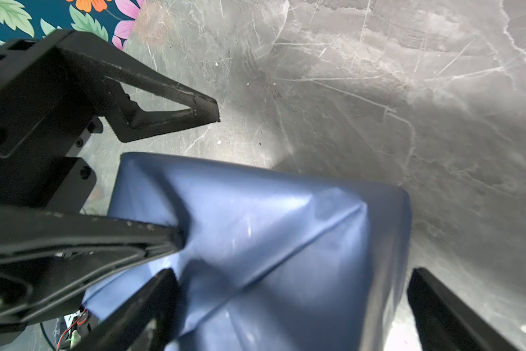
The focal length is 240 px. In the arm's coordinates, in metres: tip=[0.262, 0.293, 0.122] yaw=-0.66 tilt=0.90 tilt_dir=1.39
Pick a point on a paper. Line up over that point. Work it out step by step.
Paper: at (267, 232)
Where the gripper would land: (290, 279)
Gap right in the picture ≈ 0.005 m, after correcting for the viewing angle (in raw pixels, the point is left of the landing spot)
Gap up in the picture ≈ 0.018 m
Picture right, in the arm's axes = (cos(yaw), sin(yaw)) = (cos(-0.66), sin(-0.66)) = (0.790, -0.613)
Picture up, in the arm's axes = (-sin(yaw), cos(yaw)) = (0.613, 0.790)
Move = gap right * picture right + gap up * picture up = 0.005 * (0.790, -0.613) + 0.018 * (0.613, 0.790) = (0.015, 0.011) m
Goal = tip + move = (0.262, 0.293) + (0.015, 0.011) = (0.277, 0.304) m
Distance to move = sqrt(0.015^2 + 0.011^2) = 0.019 m
Already lined up (within 0.02 m)? 0.019 < 0.02, so yes
